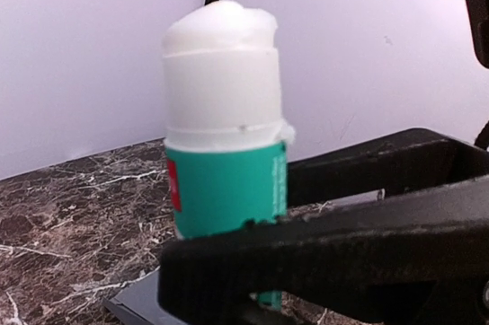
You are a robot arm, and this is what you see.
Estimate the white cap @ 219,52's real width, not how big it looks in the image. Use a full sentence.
To grasp the white cap @ 219,52, the gripper must open about 0.8 in.

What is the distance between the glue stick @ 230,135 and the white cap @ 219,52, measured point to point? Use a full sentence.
The real-world distance between the glue stick @ 230,135 and the white cap @ 219,52 is approximately 0.5 in.

